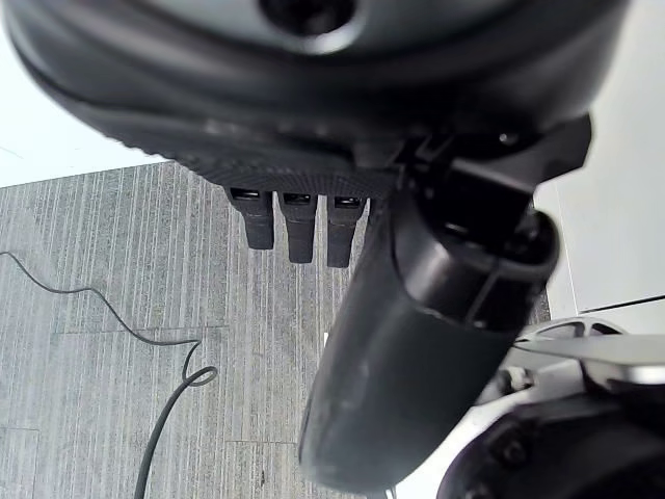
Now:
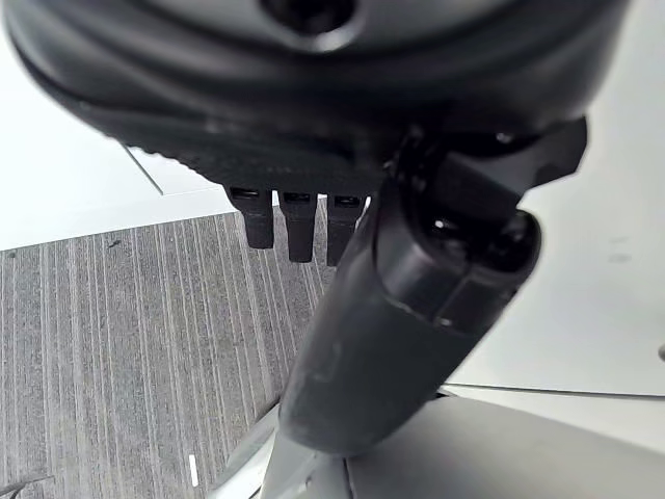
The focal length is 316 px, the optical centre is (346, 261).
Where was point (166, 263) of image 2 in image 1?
hidden
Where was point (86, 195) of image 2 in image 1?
hidden
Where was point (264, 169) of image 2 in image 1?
on the gripper
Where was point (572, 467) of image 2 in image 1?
out of view
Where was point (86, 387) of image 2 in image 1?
[256, 266]
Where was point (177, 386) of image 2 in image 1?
[319, 278]
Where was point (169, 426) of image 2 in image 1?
[312, 308]
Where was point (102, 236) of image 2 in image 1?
hidden
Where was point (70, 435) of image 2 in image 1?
[242, 299]
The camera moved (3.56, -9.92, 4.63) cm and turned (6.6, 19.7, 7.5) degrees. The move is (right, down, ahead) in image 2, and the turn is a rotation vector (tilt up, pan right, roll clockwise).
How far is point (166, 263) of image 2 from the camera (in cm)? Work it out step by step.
Match in image 1: hidden, so can't triangulate
Depth by eye ≈ 69.0 cm
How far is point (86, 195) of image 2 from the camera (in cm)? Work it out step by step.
Match in image 1: hidden, so can't triangulate
Depth by eye ≈ 55.7 cm
